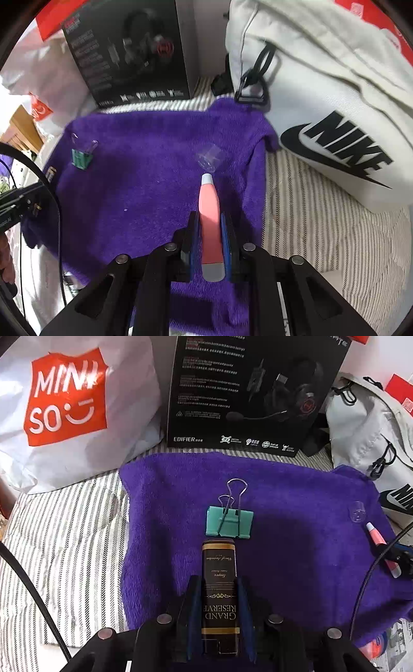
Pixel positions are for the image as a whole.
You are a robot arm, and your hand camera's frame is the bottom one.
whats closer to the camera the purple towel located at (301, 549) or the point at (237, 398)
the purple towel located at (301, 549)
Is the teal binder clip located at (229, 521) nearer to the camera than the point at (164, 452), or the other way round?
the teal binder clip located at (229, 521)
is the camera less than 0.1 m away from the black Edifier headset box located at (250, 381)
nope
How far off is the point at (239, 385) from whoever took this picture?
0.202 m
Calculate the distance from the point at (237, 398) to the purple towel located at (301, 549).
0.192 m
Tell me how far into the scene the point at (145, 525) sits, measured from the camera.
0.144 m
